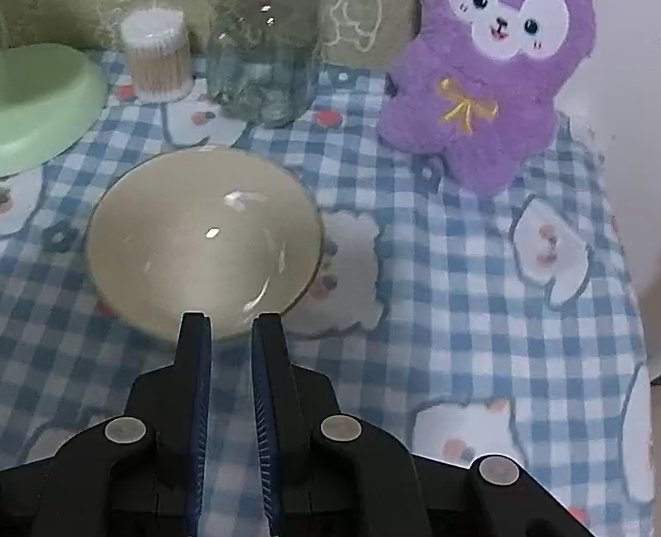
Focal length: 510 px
[INFO] sensor-to-cream bowl seen at x=201, y=250 distance: 305 millimetres
[INFO] the point at x=230, y=297 vs the point at x=41, y=205 nearer: the point at x=230, y=297
[INFO] sensor-to-point at x=374, y=441 distance: 79 millimetres
[INFO] 3D distance between the cream bowl seen at x=201, y=250 and the point at x=231, y=197: 37 millimetres
[INFO] camera range to the point at x=294, y=257: 280 millimetres
[INFO] the point at x=108, y=476 distance from lens: 65 millimetres
[INFO] the point at x=231, y=197 camera depth: 302 millimetres
